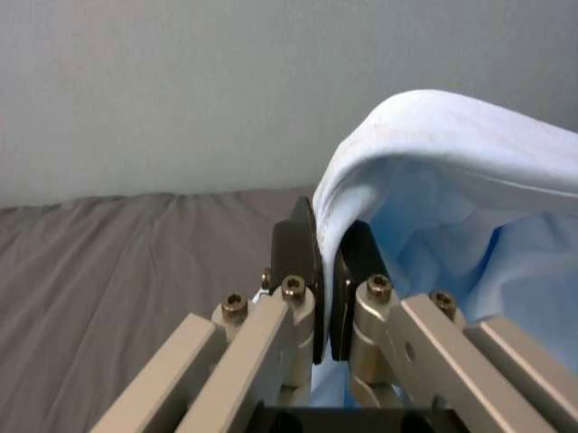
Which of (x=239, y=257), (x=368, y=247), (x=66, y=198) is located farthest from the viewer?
(x=66, y=198)

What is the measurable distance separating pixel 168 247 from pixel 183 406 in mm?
472

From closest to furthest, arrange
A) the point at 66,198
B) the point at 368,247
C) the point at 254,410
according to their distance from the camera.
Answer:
the point at 254,410, the point at 368,247, the point at 66,198

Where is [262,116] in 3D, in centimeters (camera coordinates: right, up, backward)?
(-4.3, 13.2, -50.7)

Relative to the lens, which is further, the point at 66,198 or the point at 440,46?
the point at 66,198

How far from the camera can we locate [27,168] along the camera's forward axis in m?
0.62

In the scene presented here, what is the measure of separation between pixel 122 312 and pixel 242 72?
325 millimetres

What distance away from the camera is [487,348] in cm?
6.9

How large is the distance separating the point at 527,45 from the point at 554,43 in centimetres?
3.4

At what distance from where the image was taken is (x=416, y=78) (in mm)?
448

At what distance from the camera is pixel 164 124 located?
1.749 ft

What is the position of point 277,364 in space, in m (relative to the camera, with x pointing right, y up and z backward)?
(-0.002, -0.029, -0.076)

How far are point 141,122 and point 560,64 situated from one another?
0.67 m

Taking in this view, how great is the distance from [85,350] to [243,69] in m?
0.38

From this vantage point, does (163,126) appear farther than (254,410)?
Yes

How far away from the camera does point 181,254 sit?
1.585 feet

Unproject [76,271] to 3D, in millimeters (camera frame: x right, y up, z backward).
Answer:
(-343, -65, -473)

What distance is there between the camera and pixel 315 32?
1.405 ft

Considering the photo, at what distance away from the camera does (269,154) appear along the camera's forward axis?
546 millimetres

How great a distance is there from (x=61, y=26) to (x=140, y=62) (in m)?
0.12

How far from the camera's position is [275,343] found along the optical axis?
74 millimetres

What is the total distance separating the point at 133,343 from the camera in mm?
383

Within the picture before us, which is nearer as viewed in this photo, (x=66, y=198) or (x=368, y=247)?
(x=368, y=247)
